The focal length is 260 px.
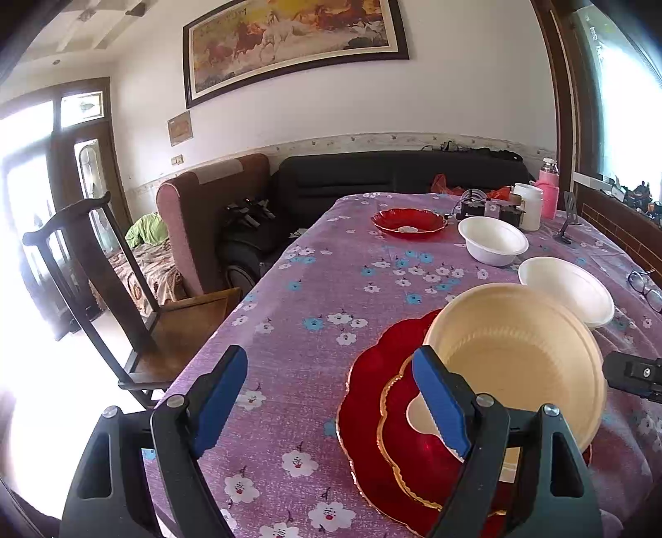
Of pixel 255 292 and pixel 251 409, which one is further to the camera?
pixel 255 292

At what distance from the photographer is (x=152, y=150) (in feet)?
6.674

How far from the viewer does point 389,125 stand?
155.7cm

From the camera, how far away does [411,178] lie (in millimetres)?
1469

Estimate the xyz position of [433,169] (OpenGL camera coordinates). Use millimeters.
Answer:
(665, 702, -1431)

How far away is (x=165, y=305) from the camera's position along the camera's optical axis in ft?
2.914

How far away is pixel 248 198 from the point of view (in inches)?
58.86

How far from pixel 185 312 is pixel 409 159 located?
5.067 ft

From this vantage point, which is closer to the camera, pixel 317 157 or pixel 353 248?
pixel 353 248

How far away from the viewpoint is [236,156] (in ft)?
6.341

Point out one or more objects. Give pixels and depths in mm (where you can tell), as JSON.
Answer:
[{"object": "painting", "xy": [296, 45]}, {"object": "pink bottle", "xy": [548, 194]}, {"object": "small framed notice", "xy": [181, 128], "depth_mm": 1859}]

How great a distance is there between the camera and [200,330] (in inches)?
29.47

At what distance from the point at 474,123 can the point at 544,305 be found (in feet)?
6.184

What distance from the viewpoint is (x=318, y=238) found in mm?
499

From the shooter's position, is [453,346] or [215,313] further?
[215,313]

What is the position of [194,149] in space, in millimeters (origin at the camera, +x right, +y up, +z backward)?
(-1310, 1242, -1967)

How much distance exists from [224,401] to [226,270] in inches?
58.58

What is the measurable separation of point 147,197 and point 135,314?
255.0 cm
